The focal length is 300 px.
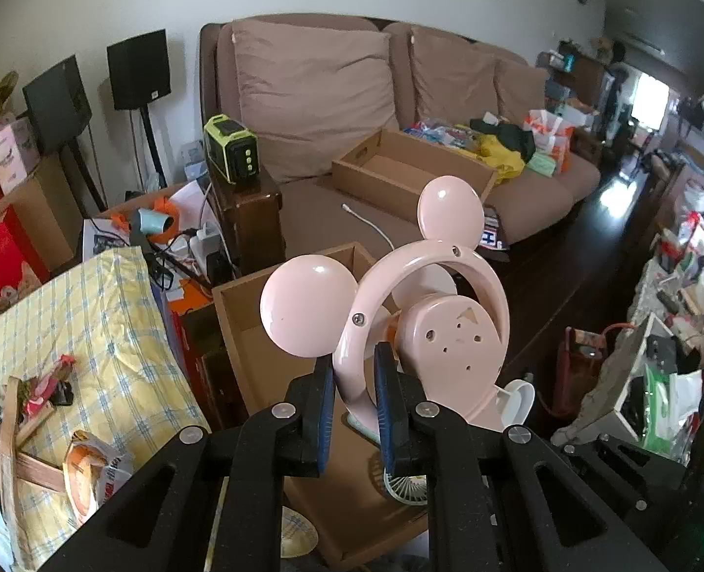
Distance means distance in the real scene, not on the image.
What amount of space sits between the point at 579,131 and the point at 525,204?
1205mm

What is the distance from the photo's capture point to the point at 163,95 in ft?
2.059

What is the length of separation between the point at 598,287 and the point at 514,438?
1.665m

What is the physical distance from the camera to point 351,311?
0.096 m

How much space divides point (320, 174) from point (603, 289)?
1486mm

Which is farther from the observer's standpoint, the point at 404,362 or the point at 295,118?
the point at 295,118

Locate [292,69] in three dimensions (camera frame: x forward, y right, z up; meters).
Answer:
(0.660, -0.163, 0.589)

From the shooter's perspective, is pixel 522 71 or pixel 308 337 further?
pixel 522 71

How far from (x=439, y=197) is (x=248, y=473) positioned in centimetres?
10.4

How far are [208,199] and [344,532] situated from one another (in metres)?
0.739

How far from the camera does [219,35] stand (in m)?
0.606

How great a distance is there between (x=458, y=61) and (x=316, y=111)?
0.734m

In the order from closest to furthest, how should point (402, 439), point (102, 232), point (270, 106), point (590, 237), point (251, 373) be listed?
point (402, 439), point (251, 373), point (102, 232), point (270, 106), point (590, 237)

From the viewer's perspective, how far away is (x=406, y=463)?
64 mm

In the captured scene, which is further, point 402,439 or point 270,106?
point 270,106

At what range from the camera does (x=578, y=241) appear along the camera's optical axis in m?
1.413

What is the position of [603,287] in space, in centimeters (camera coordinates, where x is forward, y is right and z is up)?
(117.8, 131.9, -2.6)

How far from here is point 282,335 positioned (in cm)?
9.0

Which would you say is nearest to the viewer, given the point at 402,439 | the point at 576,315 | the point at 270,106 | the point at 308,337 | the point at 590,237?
the point at 402,439

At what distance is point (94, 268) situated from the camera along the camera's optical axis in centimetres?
28.7

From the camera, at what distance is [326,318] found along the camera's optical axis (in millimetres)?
93

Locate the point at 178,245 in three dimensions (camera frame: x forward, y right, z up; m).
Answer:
(0.599, -0.393, 0.089)

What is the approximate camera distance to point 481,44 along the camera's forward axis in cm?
108.6
